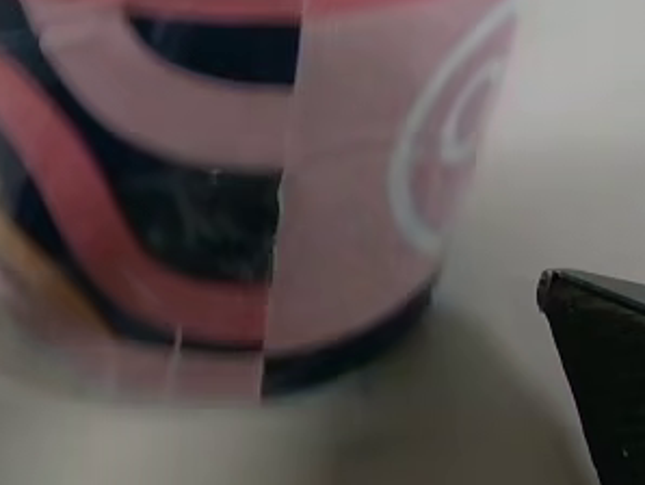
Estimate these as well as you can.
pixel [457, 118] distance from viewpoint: 3.5 inches.
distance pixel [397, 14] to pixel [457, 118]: 0.6 inches.
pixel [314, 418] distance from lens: 4.2 inches.
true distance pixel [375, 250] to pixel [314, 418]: 1.0 inches.
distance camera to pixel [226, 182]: 3.2 inches.
